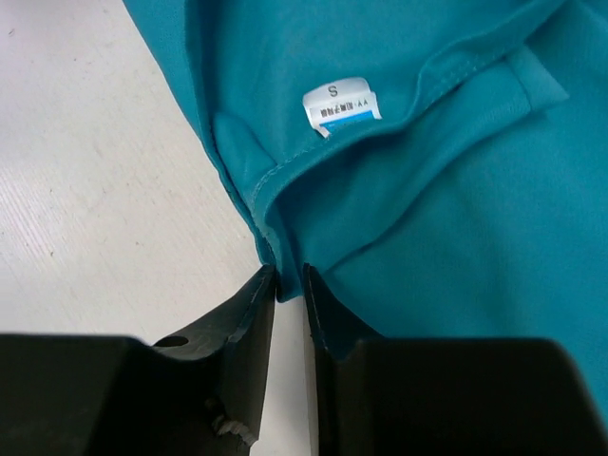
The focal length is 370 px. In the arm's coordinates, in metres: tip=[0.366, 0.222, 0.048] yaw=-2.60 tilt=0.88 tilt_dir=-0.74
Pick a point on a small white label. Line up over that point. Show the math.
Small white label: at (343, 102)
Going straight down, the gripper lands at: (297, 271)
Error right in the picture ≈ 0.018 m
Error up in the picture ≈ 0.069 m
Picture right, in the arm's axes = (cos(yaw), sin(yaw)) = (cos(-2.60), sin(-2.60)) = (-0.857, -0.516)
Picture up, in the arm's axes = (-sin(yaw), cos(yaw)) = (0.516, -0.857)
Move = error right · picture right + error up · picture up = 0.018 · (-0.857, -0.516) + 0.069 · (0.516, -0.857) = (0.020, -0.068) m
Target = tip + move = (0.366, 0.222) + (0.020, -0.068) = (0.386, 0.154) m
Distance to move = √(0.020² + (-0.068)²) = 0.071 m
Lined up already (within 0.02 m)? 0.071 ≥ 0.02, so no
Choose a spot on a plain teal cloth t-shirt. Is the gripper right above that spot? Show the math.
Plain teal cloth t-shirt: at (450, 216)
Going straight down, the gripper lands at: (297, 271)
Error right in the picture ≈ 0.061 m
Error up in the picture ≈ 0.024 m
Picture right, in the arm's axes = (cos(yaw), sin(yaw)) = (cos(-2.60), sin(-2.60)) = (-0.857, -0.516)
Picture up, in the arm's axes = (-sin(yaw), cos(yaw)) = (0.516, -0.857)
Move = error right · picture right + error up · picture up = 0.061 · (-0.857, -0.516) + 0.024 · (0.516, -0.857) = (-0.040, -0.052) m
Target = tip + move = (0.366, 0.222) + (-0.040, -0.052) = (0.326, 0.170) m
Distance to move = √((-0.040)² + (-0.052)²) = 0.066 m
Lined up (within 0.02 m)? 0.066 ≥ 0.02, so no
